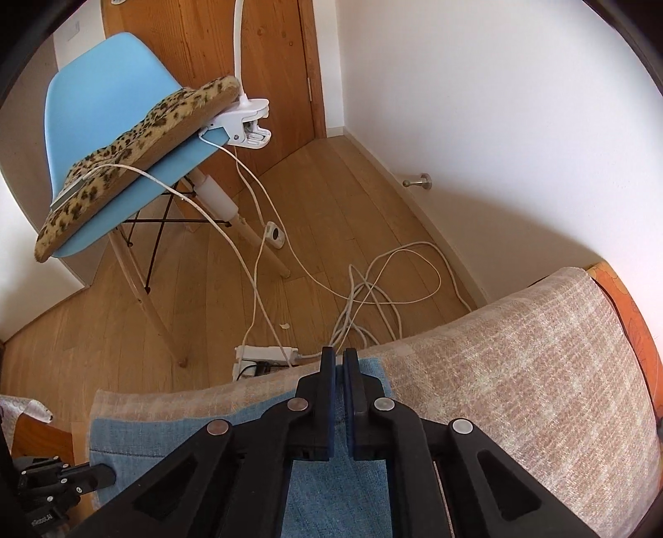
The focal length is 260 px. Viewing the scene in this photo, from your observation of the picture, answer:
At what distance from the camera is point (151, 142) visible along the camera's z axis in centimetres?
20.6

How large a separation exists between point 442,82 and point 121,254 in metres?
0.754

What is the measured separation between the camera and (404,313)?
0.573 metres

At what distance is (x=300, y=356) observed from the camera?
0.528m

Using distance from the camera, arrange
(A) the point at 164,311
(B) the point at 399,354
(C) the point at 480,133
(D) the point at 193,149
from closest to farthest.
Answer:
(B) the point at 399,354 → (D) the point at 193,149 → (C) the point at 480,133 → (A) the point at 164,311

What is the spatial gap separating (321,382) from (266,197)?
90.3 centimetres

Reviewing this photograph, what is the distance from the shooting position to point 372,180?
874mm

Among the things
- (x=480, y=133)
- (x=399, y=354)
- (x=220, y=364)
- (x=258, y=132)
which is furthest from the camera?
(x=220, y=364)

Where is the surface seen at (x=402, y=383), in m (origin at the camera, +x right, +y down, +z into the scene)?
(0.043, 0.062, 0.149)

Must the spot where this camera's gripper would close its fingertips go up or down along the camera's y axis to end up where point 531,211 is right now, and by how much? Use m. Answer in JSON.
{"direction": "up", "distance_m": 0.164}

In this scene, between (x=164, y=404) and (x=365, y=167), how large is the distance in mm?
991

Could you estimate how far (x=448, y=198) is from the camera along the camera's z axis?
0.570 metres

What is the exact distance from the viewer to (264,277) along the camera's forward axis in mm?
671

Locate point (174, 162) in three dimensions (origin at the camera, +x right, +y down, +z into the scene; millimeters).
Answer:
(-214, -167, 266)

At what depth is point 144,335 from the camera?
1.973ft

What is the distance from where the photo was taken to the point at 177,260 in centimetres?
75.2

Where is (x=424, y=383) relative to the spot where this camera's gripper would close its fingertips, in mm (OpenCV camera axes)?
(56, 25, 17)

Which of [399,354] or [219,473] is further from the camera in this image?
[399,354]

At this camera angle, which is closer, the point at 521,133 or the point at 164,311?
the point at 521,133

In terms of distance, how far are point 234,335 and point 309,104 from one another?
41.73 inches

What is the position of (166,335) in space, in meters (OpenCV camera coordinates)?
(-0.382, 0.112, 0.487)

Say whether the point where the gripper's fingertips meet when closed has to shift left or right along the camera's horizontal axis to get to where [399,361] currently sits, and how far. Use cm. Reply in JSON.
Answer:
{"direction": "right", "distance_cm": 4.3}

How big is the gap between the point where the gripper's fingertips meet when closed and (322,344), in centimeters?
43.5

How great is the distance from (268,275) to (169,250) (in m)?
0.451

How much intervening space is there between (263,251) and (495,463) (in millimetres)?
586

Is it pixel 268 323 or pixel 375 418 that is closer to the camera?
pixel 375 418

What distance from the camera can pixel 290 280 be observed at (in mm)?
659
